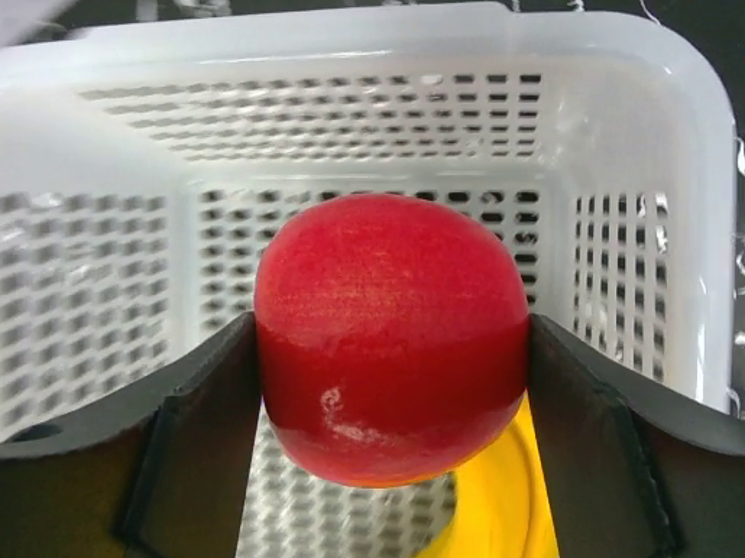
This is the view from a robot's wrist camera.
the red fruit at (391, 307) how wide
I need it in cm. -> About 6.2 cm.
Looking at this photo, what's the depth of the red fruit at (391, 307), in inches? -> That's 4.7 in.
